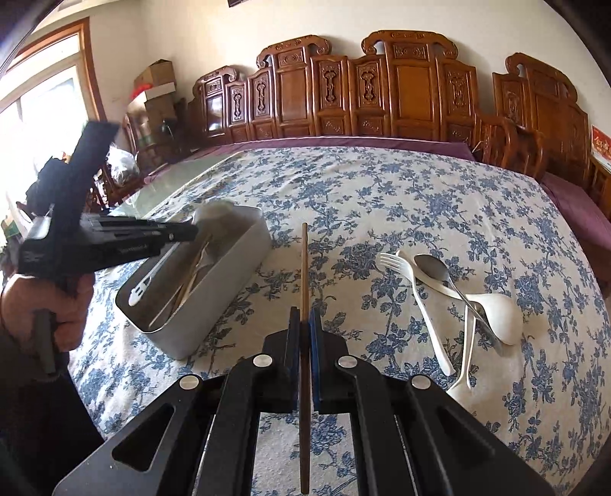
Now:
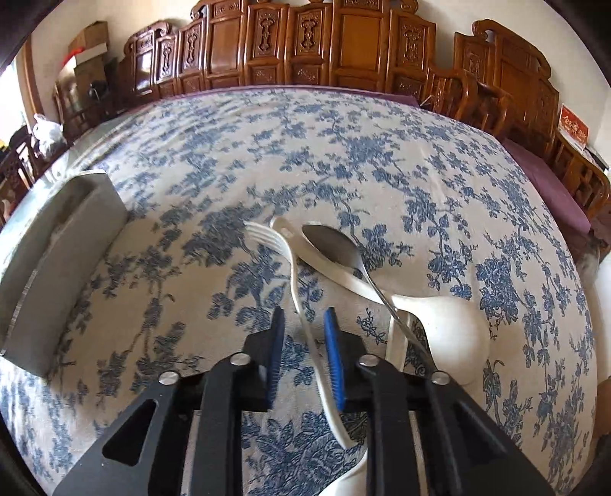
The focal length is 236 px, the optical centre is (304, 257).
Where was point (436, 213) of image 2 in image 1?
[488, 248]
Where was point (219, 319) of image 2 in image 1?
[369, 309]
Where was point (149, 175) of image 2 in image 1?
[277, 214]
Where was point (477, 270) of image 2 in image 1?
[514, 282]
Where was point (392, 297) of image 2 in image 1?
[466, 295]
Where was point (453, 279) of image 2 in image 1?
[499, 288]
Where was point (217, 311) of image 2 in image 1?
[367, 305]
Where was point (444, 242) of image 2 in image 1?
[493, 266]
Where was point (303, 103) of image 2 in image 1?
[385, 163]
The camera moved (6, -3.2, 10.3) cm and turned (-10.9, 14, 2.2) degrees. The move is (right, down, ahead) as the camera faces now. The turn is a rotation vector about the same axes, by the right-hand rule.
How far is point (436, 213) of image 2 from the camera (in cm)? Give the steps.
Match in image 1: (488, 248)
Lens distortion: too large to triangulate
Estimated depth ~ 18.9 cm
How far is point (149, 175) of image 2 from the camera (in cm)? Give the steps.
Match in image 1: (277, 214)
Lens distortion: too large to triangulate
Estimated depth ~ 23.9 cm
